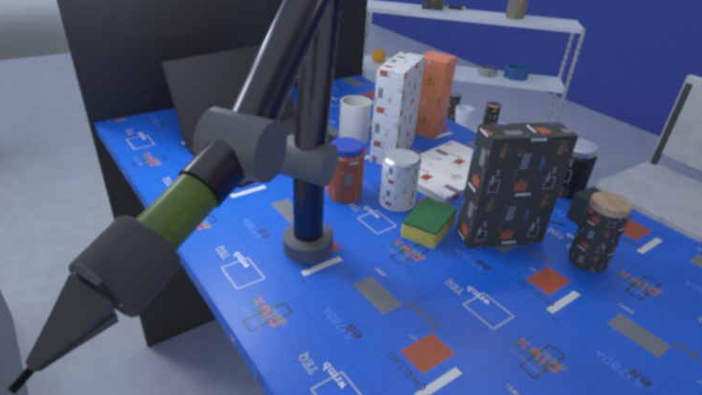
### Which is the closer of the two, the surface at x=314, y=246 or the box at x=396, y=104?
The surface at x=314, y=246

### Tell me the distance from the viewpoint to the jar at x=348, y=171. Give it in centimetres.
Approximately 94.8 centimetres

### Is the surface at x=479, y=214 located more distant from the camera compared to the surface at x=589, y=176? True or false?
False

